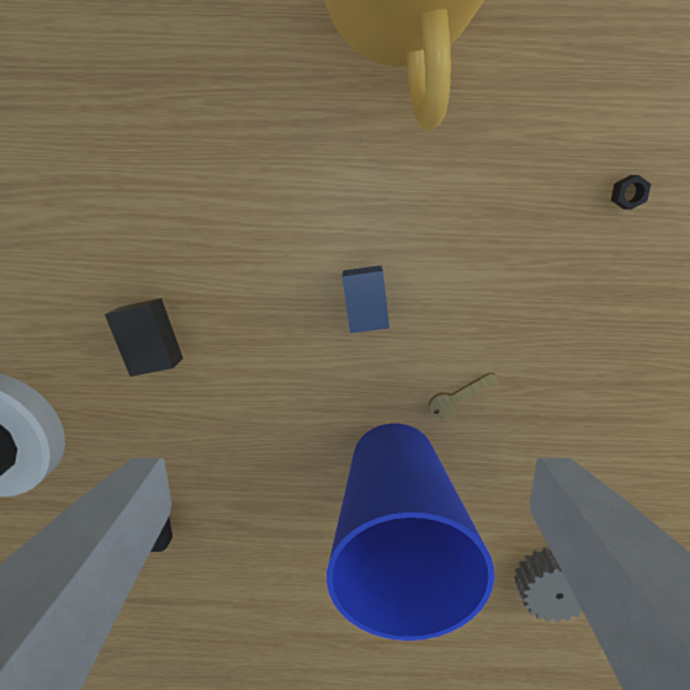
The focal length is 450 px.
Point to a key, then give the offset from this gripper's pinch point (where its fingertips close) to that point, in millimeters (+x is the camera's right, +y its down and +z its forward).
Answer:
[452, 399], offset (71, 2, 187)

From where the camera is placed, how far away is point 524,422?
30.8cm

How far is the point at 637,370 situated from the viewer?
0.960 feet

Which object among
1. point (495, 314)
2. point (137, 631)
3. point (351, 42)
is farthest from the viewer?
point (137, 631)

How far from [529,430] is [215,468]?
226 mm

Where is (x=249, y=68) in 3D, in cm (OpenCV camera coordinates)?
(-5.1, -14.9, 24.0)

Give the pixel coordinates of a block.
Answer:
(365, 298)

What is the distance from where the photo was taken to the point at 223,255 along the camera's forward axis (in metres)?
0.275

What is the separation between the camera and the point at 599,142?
24.8 cm

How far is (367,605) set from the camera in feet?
0.799

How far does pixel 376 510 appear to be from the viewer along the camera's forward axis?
0.215m

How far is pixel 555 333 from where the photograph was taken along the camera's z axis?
286mm

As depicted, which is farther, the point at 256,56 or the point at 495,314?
the point at 495,314

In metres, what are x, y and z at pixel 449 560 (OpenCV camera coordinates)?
(0.061, 0.125, 0.260)

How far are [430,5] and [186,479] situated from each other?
0.317m

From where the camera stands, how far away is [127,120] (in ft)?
0.821

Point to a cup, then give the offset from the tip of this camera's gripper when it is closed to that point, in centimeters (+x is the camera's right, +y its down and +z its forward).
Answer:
(405,555), offset (3.7, 9.6, 16.5)

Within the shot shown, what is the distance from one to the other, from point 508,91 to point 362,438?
22.7 cm

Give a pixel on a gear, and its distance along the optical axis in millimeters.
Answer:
(545, 588), 330 millimeters

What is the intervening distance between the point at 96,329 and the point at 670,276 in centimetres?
36.4

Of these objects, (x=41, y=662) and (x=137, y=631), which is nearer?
(x=41, y=662)

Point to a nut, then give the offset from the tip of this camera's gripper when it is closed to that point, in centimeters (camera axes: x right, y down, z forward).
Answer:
(637,197), offset (16.5, -11.8, 14.0)
